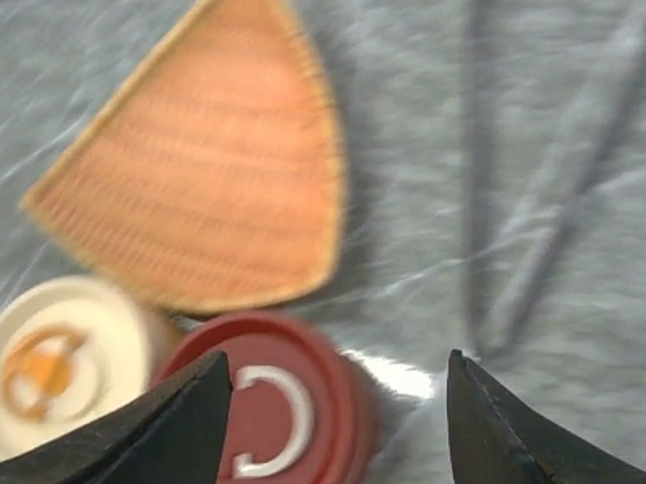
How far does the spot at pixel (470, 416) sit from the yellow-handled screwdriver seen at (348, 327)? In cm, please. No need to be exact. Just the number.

Not in view.

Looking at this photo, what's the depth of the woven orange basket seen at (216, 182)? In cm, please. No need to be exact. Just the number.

44

